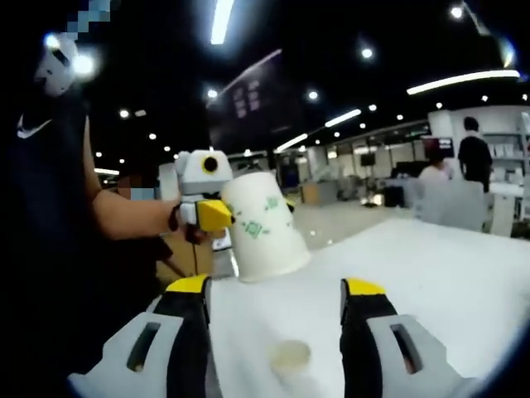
grip width for the paper cup located at (x=269, y=248): 5.3cm
the paper cup located at (x=269, y=248) real-world length: 8.3cm
